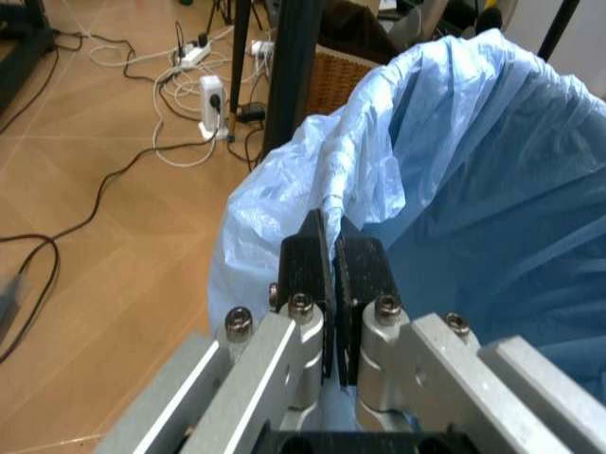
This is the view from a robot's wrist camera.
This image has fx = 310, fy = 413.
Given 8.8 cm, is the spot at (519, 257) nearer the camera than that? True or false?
False.

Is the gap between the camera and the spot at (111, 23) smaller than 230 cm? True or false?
True.

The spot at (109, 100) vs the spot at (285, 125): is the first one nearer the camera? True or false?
False.

